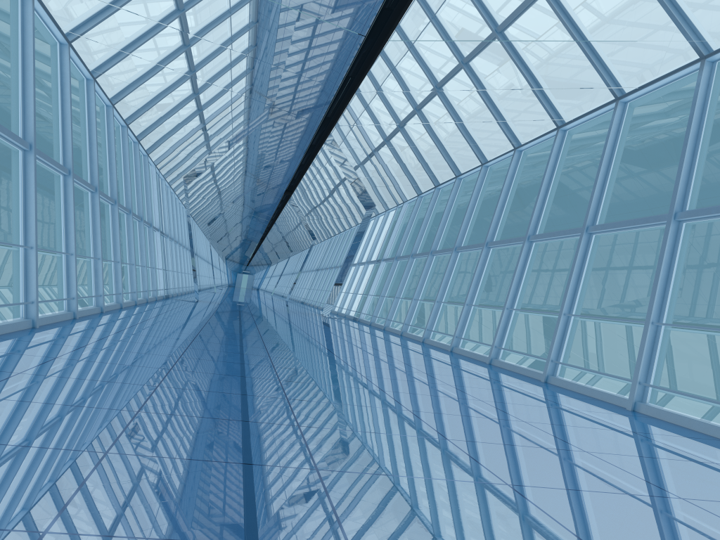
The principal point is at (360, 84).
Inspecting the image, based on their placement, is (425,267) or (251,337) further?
(425,267)

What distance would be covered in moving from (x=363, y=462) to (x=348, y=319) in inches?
781

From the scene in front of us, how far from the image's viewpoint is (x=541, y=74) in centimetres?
837

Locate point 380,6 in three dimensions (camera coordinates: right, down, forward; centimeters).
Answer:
(20, -77, 593)

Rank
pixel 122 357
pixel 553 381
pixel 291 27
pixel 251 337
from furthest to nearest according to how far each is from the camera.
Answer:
pixel 251 337, pixel 553 381, pixel 291 27, pixel 122 357

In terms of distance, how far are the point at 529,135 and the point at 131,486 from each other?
432 inches

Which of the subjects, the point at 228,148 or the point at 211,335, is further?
the point at 228,148

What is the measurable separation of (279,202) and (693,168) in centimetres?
1611

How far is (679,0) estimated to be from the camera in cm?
622

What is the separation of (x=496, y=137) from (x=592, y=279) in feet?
89.2

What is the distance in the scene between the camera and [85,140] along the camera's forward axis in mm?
26324

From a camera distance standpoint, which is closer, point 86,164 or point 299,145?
point 299,145

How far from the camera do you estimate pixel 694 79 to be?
151 ft

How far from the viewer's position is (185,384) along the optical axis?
4.84m

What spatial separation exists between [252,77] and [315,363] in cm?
415

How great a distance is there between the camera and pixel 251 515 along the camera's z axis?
227cm

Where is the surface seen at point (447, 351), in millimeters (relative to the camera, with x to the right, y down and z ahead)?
(1783, 5433, 12126)

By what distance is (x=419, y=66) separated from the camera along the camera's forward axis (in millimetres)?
7627

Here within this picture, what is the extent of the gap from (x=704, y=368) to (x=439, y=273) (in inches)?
791

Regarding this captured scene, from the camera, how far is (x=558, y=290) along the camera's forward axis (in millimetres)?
33185

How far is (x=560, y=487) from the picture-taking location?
317 cm

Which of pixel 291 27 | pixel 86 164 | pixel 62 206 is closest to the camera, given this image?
pixel 291 27

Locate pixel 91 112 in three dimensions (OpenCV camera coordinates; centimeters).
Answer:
(-554, 58, 1226)
